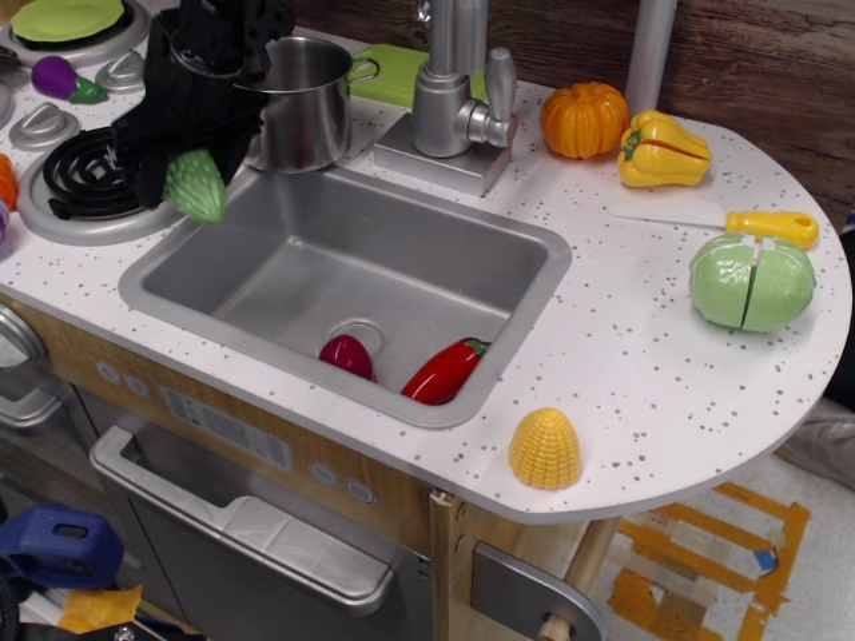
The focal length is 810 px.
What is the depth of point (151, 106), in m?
0.464
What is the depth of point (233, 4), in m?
0.417
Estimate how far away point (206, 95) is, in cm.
45.5
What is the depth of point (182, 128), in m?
0.465
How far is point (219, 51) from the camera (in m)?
0.427
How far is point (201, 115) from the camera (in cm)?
46.6
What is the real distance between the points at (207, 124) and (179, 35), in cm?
5.6
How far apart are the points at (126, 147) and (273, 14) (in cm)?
11.3
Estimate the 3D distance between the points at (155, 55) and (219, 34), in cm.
5.9
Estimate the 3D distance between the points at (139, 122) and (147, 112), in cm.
1.0
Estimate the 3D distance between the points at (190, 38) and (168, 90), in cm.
4.3
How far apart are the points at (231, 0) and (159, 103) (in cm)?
8.3
